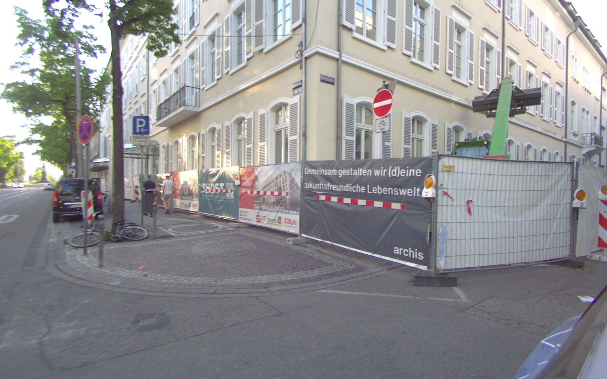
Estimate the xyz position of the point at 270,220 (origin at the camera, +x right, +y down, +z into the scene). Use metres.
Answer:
(-0.83, 0.97, 9.04)

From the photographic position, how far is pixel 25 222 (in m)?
12.2

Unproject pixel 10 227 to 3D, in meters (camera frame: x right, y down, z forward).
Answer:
(-10.07, 1.39, 10.94)

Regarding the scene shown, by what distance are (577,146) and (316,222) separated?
2689 cm

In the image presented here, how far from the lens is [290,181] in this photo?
27.1ft

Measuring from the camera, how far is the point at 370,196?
6.04m

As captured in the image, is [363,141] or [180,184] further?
[180,184]

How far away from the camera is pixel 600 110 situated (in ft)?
95.6

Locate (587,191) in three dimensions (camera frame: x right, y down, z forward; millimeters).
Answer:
(5710, 107, 6212)

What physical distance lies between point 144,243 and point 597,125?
37.4 meters

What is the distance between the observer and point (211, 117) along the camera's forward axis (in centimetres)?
1400

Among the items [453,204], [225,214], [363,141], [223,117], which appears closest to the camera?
[453,204]

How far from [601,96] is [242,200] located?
118 feet

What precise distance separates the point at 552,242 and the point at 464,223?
2.19 metres

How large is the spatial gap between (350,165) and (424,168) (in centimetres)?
164

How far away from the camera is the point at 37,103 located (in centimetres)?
2088

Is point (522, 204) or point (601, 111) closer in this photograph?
point (522, 204)

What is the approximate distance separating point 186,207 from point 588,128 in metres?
32.6

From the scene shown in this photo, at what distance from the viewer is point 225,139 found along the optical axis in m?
12.7

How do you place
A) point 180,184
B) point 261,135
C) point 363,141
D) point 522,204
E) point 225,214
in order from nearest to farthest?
point 522,204 < point 363,141 < point 261,135 < point 225,214 < point 180,184

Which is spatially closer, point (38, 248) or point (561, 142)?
point (38, 248)

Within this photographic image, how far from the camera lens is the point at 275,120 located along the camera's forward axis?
10.3 metres

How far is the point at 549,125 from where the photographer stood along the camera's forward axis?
1998 centimetres
